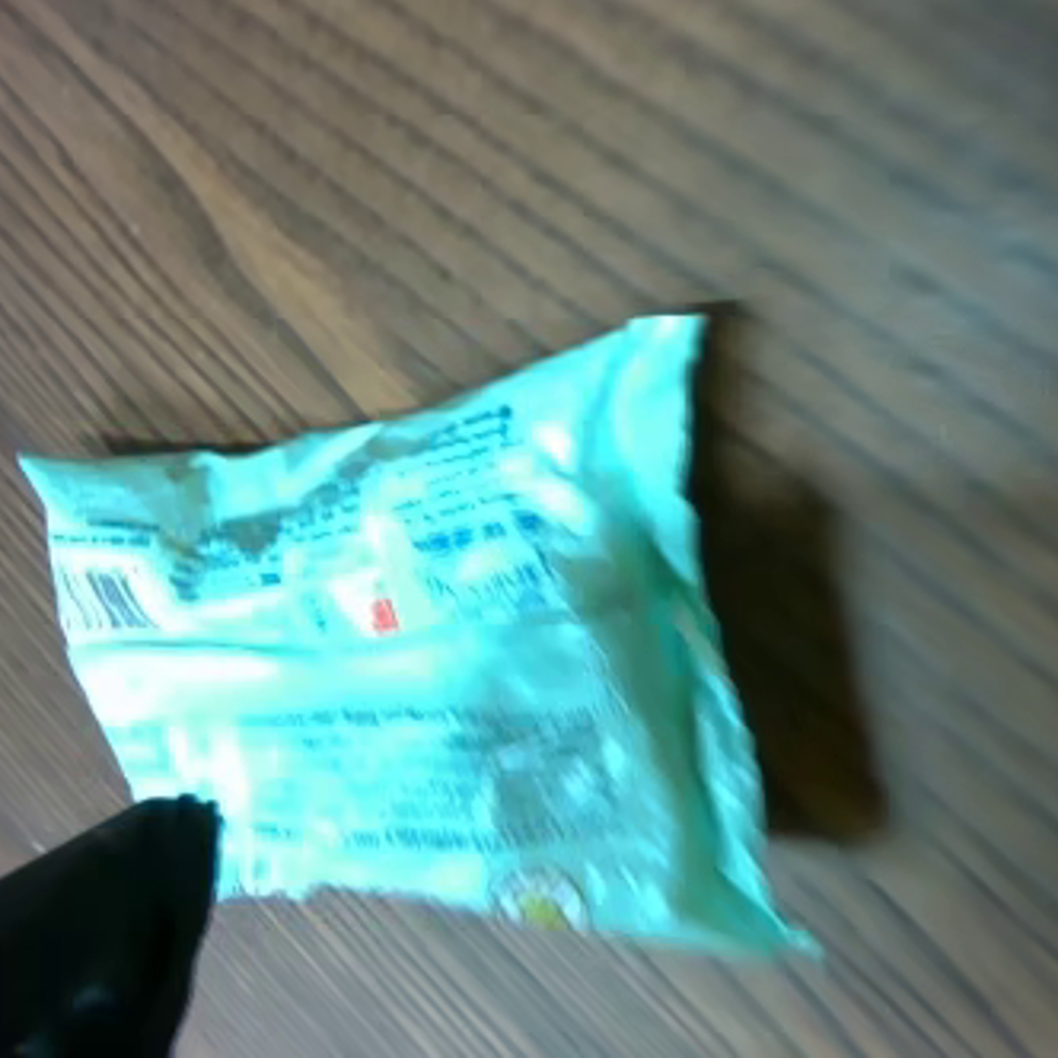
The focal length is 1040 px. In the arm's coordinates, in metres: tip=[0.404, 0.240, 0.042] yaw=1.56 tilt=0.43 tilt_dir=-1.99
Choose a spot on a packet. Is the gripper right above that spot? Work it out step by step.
Packet: pixel (390, 629)
Spot straight below the gripper: (820, 653)
Gap right in the image ≈ -0.057 m
Gap up in the image ≈ 0.000 m
Image right, in the arm's axes = (cos(yaw), sin(yaw)) = (cos(1.56), sin(1.56)) = (0.011, 1.000)
Image up, in the arm's axes = (-sin(yaw), cos(yaw)) = (-1.000, 0.011)
Move = gap right · image right + gap up · image up = -0.057 · (0.011, 1.000) + 0.000 · (-1.000, 0.011) = (-0.001, -0.057) m
Goal = tip + move = (0.404, 0.240) + (-0.001, -0.057) = (0.403, 0.183) m
Length of the move = √((-0.001)² + (-0.057)²) = 0.057 m
Lined up (within 0.02 m)? 0.057 ≥ 0.02, so no
